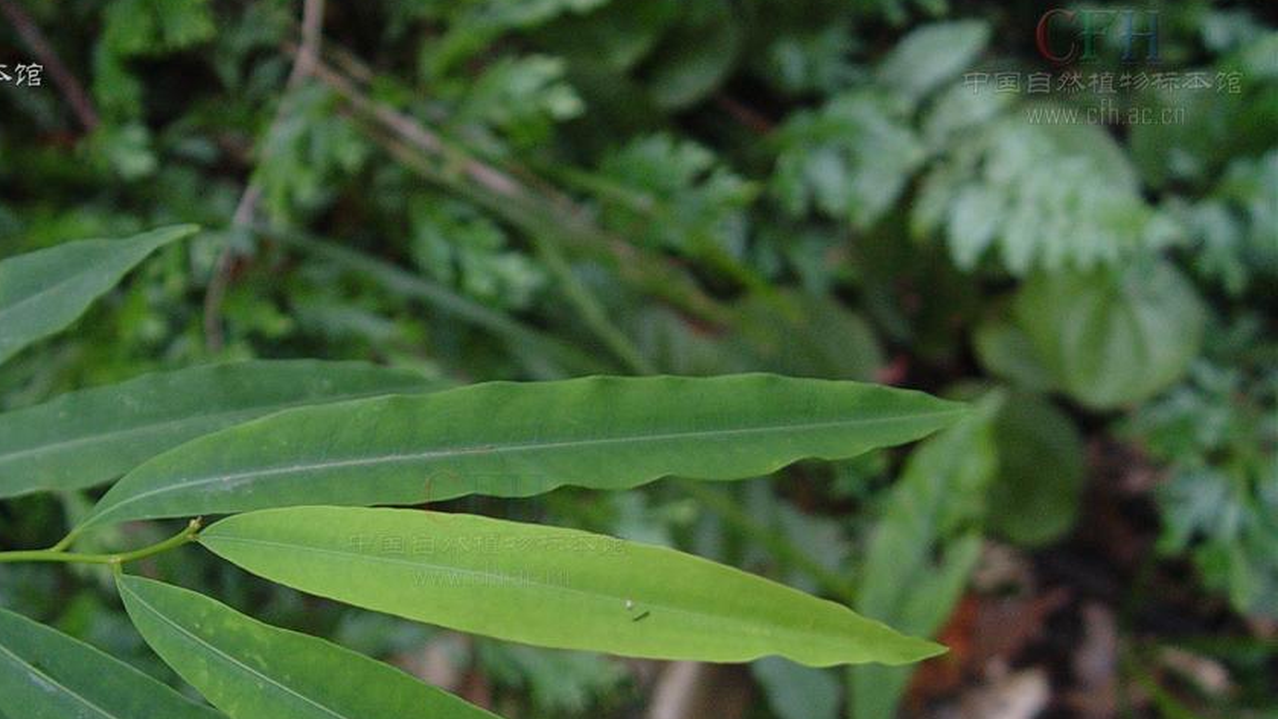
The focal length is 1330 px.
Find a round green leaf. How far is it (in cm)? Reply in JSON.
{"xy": [1099, 332], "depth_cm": 32.8}
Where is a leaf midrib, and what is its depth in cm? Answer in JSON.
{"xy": [517, 451], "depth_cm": 17.5}
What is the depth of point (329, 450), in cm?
18.1
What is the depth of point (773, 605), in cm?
15.7
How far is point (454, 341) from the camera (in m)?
0.334
